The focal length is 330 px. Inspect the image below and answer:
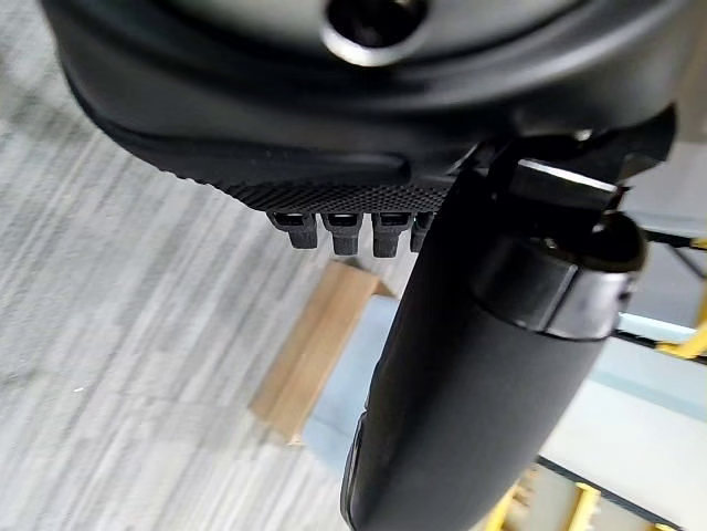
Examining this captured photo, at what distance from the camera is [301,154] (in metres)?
0.057

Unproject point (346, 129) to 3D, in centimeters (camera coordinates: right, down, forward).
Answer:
(-0.3, -2.2, 5.0)

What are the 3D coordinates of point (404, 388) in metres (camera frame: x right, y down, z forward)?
(0.008, 0.024, 0.073)

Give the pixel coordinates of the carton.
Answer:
(315, 346)

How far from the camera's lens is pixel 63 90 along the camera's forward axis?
0.483m

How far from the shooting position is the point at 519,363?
5.9 centimetres

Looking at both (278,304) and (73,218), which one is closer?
(73,218)

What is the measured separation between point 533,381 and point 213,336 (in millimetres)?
874

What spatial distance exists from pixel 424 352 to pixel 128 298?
0.742m

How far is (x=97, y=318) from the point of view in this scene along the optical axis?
61.1 centimetres

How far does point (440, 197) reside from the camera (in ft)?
0.312

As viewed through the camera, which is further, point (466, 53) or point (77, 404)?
point (77, 404)

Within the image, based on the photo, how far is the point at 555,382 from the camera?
6.1 cm

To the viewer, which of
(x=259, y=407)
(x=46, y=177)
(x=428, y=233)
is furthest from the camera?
(x=259, y=407)

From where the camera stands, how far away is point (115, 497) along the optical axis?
2.440ft

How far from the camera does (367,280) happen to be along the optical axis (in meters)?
0.915

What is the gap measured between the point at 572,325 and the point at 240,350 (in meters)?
0.949

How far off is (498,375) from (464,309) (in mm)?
14
